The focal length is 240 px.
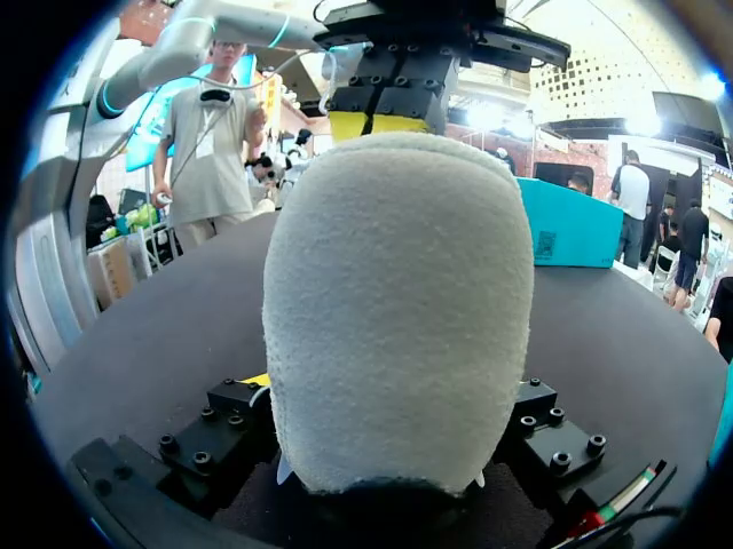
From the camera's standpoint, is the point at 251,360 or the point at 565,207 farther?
the point at 565,207

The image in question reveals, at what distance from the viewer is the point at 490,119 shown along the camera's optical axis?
4855mm

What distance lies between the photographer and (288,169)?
2728mm

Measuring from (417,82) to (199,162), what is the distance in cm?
100.8

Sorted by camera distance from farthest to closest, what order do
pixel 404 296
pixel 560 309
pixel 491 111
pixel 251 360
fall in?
pixel 491 111 → pixel 560 309 → pixel 251 360 → pixel 404 296

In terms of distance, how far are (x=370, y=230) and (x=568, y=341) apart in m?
0.223

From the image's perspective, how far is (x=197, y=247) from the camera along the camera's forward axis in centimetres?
40.8

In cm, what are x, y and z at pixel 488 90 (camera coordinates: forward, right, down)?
(417.5, 262.3, -475.7)

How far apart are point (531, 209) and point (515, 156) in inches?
250.31

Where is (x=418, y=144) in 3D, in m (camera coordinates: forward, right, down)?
(0.048, 0.008, -0.031)

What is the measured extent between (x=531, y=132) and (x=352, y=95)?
678.3cm

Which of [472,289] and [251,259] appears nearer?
[472,289]

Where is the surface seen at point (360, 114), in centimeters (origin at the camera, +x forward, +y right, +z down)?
(8.2, -0.9, -6.8)

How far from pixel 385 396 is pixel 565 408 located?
14.7 centimetres

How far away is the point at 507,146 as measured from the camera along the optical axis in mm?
4936

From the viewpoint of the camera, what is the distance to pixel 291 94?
4714mm

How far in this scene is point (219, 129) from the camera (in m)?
0.650

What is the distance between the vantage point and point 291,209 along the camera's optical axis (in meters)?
0.052

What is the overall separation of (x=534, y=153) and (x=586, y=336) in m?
6.544

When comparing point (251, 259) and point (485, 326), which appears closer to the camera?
point (485, 326)

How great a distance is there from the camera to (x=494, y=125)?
4.892m

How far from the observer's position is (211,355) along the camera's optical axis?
147mm

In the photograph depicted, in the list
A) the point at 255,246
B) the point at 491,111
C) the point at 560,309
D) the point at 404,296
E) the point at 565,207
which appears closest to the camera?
the point at 404,296
